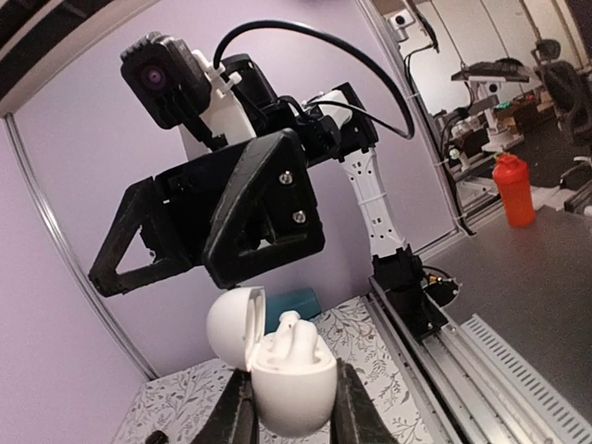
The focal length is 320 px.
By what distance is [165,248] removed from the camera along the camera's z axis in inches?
7.31

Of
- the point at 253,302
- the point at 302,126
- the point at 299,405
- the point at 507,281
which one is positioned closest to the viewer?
the point at 299,405

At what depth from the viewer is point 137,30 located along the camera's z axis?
650 millimetres

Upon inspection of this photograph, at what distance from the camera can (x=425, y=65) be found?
3.34 m

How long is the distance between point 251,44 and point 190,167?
631 millimetres

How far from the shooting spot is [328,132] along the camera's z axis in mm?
298

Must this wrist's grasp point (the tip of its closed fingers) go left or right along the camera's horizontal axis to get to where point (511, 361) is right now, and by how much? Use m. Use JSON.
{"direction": "right", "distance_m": 0.317}

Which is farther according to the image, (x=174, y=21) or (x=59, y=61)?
(x=59, y=61)

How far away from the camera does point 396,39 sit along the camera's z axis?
662 millimetres

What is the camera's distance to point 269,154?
0.14 m

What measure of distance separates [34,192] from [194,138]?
2.849ft

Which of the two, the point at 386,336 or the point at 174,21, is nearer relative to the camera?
the point at 386,336

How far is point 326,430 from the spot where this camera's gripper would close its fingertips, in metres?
0.43

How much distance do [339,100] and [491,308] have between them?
1.469 ft

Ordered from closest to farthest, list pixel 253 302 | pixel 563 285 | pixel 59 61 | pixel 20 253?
pixel 253 302, pixel 563 285, pixel 20 253, pixel 59 61

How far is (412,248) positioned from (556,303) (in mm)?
443

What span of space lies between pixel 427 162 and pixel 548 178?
7.238ft

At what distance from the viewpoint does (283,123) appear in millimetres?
278

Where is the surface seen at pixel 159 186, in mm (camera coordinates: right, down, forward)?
(-88, -21, 194)

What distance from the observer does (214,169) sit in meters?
0.18

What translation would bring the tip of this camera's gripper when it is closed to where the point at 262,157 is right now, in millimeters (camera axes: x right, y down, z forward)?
(-14, -79, 48)

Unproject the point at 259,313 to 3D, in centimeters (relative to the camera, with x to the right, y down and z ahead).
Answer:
(-1.0, 2.8, 8.8)

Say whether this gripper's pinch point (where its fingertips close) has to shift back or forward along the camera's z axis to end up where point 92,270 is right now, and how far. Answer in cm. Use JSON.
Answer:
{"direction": "forward", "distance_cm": 3.9}

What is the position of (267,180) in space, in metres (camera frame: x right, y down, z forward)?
(-0.011, -0.017, 0.139)

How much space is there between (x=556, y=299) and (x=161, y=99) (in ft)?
1.96

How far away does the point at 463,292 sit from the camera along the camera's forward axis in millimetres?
554

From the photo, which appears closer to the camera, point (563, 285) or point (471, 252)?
point (563, 285)
